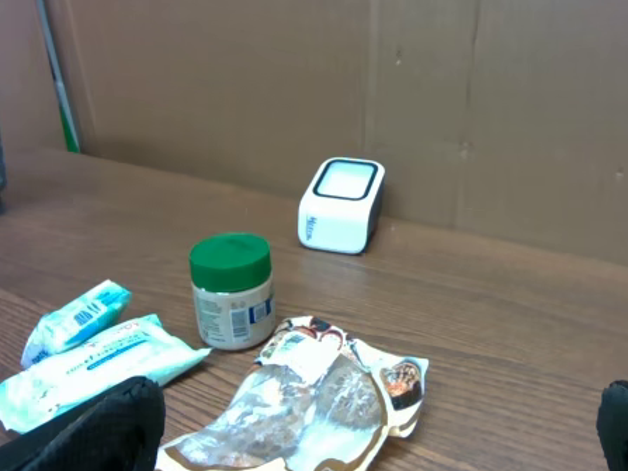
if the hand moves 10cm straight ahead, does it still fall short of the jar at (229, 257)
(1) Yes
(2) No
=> 1
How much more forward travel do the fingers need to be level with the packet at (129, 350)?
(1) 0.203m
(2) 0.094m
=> 1
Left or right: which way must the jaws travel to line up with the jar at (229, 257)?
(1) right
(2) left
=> 2
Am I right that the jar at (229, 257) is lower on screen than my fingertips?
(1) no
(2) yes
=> 1
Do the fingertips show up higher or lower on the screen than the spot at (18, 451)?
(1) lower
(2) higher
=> 2
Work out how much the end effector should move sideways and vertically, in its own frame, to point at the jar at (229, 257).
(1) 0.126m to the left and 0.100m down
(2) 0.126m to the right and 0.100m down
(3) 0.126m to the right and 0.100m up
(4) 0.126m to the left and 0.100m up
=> 1
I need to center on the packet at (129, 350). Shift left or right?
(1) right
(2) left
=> 2
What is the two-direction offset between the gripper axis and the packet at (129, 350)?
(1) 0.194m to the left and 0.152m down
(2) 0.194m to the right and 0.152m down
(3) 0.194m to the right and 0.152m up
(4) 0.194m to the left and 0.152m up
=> 1
